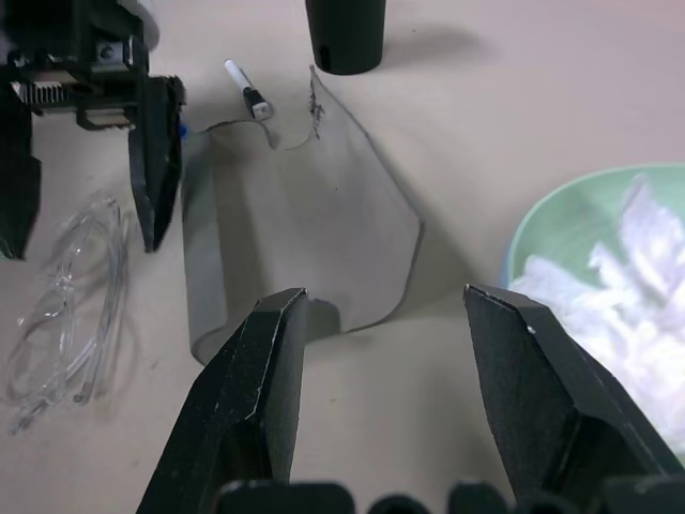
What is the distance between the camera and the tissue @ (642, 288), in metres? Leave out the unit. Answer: 0.138
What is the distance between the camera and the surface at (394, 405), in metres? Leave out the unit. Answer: 0.156
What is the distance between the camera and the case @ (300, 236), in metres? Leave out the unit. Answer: 0.216
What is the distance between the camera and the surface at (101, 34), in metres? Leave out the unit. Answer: 0.172
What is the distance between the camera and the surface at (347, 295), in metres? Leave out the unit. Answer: 0.189
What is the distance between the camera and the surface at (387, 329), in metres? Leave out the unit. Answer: 0.177
